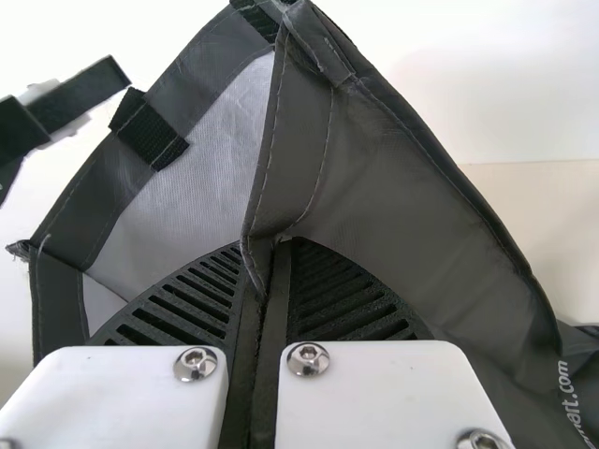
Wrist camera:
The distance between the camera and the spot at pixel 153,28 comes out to five hundred one millimetres.
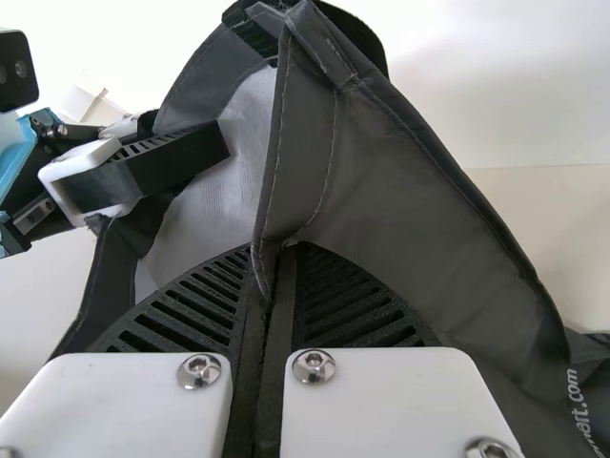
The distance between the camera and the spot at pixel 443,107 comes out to four hundred thirteen millimetres.
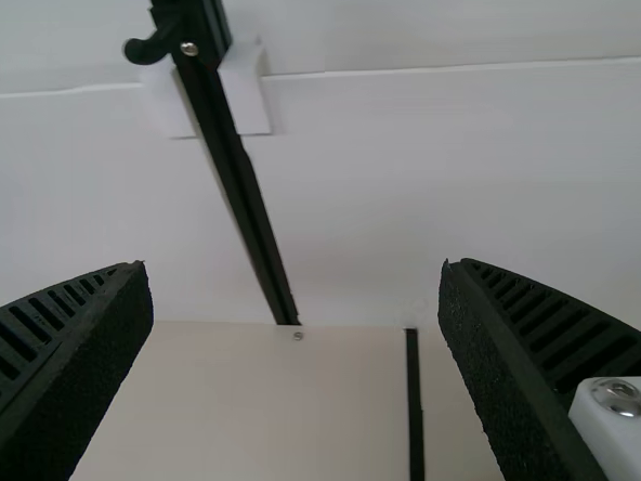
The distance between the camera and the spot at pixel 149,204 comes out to four hundred seventy-eight millimetres.
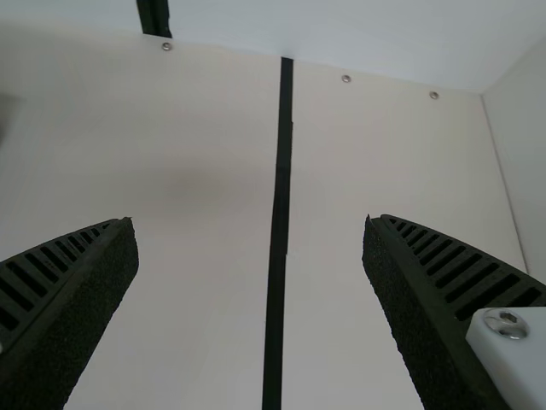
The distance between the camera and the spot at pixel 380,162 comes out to four hundred thirty-seven millimetres.
